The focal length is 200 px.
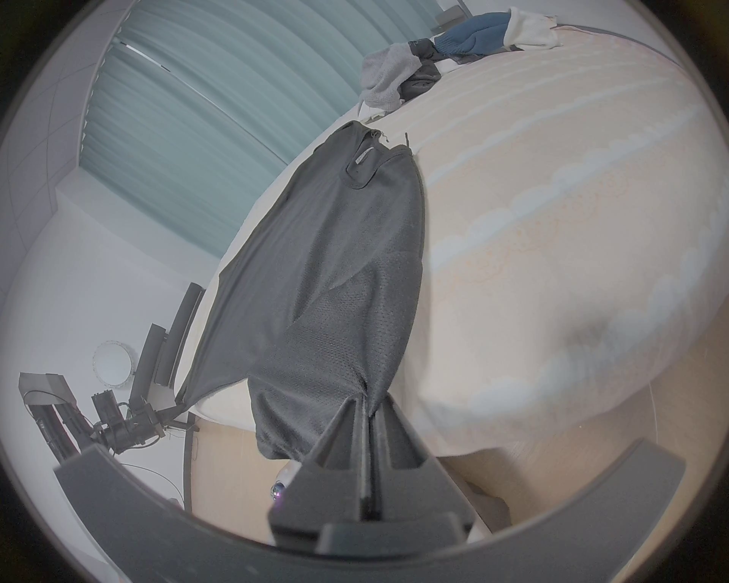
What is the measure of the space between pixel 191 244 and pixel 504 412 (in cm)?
303.4

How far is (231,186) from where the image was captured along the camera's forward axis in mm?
1475

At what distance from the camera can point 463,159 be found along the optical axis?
0.409 feet

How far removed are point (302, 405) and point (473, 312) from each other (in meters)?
0.107

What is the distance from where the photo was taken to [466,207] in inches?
4.09

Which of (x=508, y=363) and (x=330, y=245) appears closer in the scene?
(x=508, y=363)

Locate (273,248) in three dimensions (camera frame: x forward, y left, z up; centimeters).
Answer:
(29.3, 14.4, 6.9)

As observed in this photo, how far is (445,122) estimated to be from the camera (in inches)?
6.57

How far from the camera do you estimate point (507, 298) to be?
0.234ft

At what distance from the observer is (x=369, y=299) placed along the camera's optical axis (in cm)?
10.6

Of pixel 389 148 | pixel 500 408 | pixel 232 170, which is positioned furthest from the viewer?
pixel 232 170

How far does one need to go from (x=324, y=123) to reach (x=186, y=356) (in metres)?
1.641

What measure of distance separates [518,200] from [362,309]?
10.5cm

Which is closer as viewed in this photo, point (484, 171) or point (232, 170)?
point (484, 171)

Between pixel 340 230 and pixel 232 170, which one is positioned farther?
pixel 232 170

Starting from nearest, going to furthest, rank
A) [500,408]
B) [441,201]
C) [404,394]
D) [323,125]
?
1. [500,408]
2. [404,394]
3. [441,201]
4. [323,125]

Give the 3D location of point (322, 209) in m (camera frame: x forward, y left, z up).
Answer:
(0.230, 0.051, 0.101)

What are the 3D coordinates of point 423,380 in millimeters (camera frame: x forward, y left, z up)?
(83, -27, -41)

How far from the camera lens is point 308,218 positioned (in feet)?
0.813

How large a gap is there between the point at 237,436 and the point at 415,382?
1.414 meters

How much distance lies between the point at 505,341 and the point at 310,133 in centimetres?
172.5

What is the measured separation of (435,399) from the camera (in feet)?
0.255

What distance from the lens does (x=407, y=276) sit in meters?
0.100
